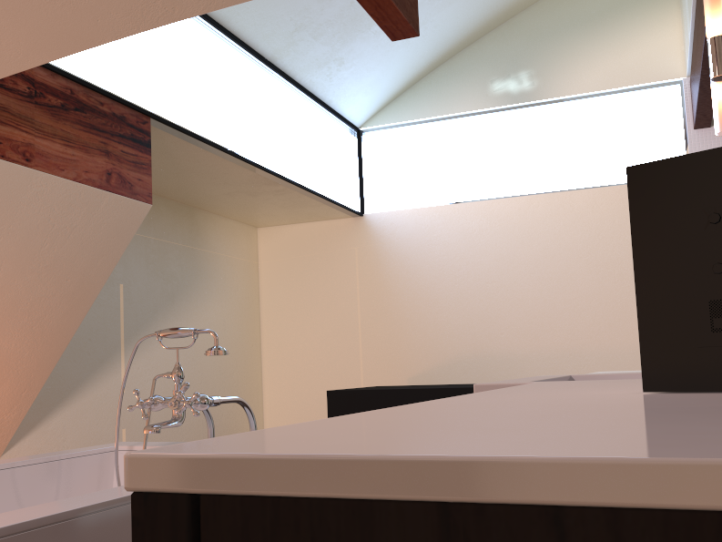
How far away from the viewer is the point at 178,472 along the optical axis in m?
0.23

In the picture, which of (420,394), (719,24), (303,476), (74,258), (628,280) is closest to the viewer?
(303,476)

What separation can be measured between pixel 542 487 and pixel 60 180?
8.99 feet

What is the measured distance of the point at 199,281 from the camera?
4955 mm

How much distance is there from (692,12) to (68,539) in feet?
12.5

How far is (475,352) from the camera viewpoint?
5112 mm

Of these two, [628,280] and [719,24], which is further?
[628,280]

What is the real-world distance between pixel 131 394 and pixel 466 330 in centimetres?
213

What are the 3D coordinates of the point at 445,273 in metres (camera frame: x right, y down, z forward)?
(0.54, 0.02, 5.24)

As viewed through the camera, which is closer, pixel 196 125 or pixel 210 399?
pixel 210 399

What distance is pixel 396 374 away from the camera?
208 inches

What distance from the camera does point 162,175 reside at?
4167mm

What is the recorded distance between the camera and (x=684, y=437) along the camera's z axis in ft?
0.78

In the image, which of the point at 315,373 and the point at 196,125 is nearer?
the point at 196,125

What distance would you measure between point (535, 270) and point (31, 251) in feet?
10.4

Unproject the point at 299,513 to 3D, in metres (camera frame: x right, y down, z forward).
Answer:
(-0.02, 0.07, 0.22)

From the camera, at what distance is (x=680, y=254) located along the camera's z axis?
56 cm

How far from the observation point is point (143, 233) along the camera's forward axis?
4.45 m

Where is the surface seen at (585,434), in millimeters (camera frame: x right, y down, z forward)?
(71, 52, 254)

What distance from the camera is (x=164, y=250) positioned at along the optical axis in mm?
4627

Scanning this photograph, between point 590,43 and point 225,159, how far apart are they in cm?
256

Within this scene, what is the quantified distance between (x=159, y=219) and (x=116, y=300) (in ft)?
2.14

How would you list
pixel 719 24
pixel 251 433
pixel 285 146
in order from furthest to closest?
pixel 285 146 > pixel 719 24 > pixel 251 433
